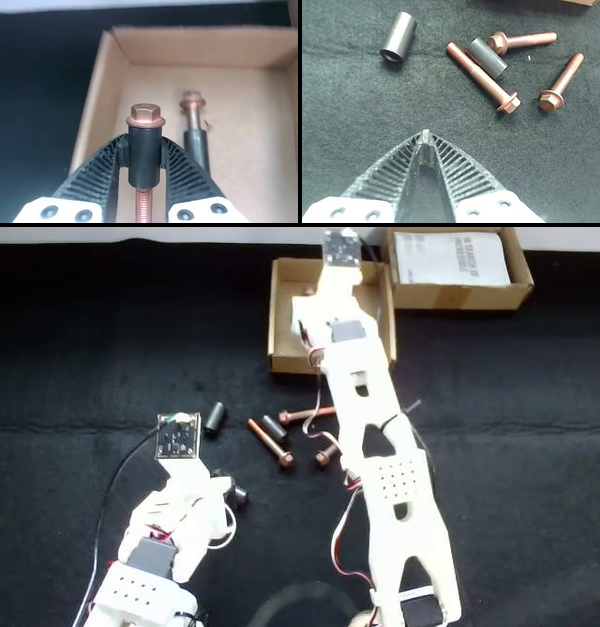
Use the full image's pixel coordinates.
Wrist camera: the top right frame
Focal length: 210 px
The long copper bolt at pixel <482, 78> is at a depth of 16.4 centimetres.
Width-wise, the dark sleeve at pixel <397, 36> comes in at 1.8 centimetres.
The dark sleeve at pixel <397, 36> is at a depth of 14.9 centimetres.
